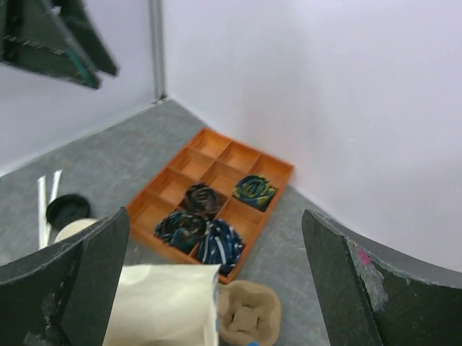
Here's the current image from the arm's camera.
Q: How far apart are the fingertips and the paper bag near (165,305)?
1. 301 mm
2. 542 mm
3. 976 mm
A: 1. 301 mm
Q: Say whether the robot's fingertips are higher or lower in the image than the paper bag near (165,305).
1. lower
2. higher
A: 2. higher
